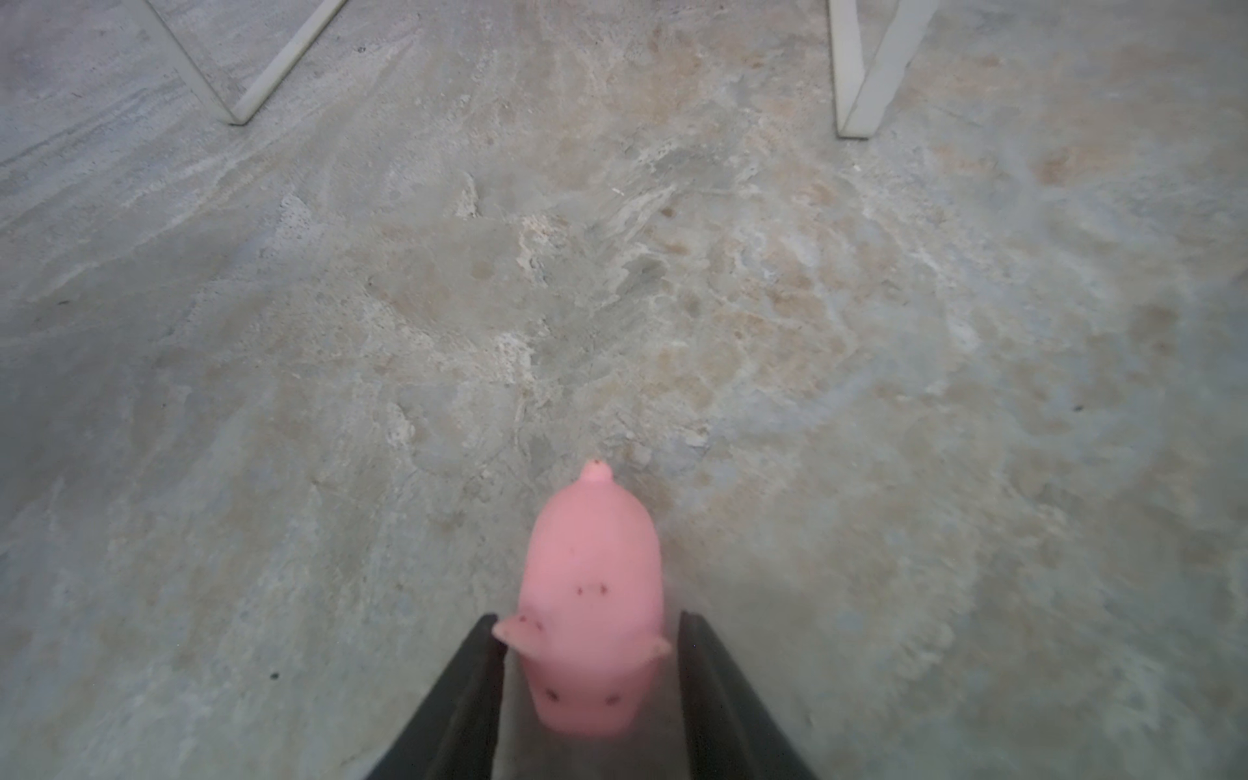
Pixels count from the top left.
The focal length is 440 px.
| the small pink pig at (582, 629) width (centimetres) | 3.0 |
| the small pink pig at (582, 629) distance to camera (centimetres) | 8.3 |
